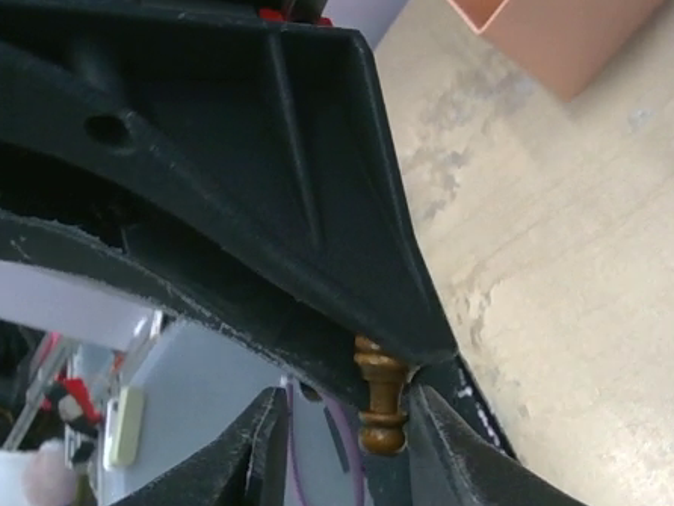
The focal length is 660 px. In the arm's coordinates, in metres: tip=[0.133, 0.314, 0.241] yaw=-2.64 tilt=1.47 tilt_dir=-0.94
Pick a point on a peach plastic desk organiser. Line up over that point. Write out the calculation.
Peach plastic desk organiser: pixel (556, 9)
Spot straight below the gripper: (362, 402)
Gap right in the picture ≈ -0.007 m (measured in the arm's xy plane; from this camera angle, the point appears right of the landing spot)
Gap up in the picture ≈ 0.296 m
Picture right, in the arm's axes = (cos(yaw), sin(yaw)) = (cos(-2.64), sin(-2.64)) = (-0.877, -0.481)
Picture up, in the arm's axes = (-sin(yaw), cos(yaw)) = (0.481, -0.877)
Move = gap right × picture right + gap up × picture up = -0.007 × (-0.877, -0.481) + 0.296 × (0.481, -0.877) = (0.149, -0.256) m
Target = tip + move = (0.133, 0.314) + (0.149, -0.256) = (0.282, 0.058) m
Distance to move = √(0.149² + (-0.256)²) = 0.296 m
Lined up before the move (within 0.02 m)? 0.296 ≥ 0.02, so no
